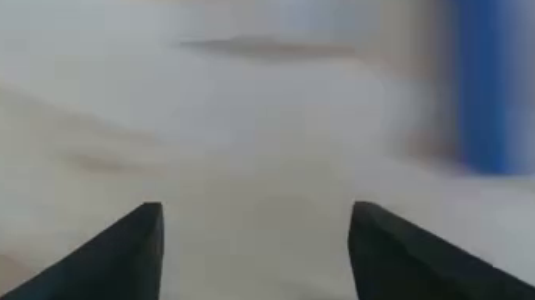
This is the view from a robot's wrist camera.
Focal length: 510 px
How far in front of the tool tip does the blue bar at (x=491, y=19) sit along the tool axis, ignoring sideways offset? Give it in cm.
6.1 cm.
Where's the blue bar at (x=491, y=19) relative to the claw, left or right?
Right.
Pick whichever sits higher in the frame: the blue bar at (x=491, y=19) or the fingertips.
The blue bar at (x=491, y=19).
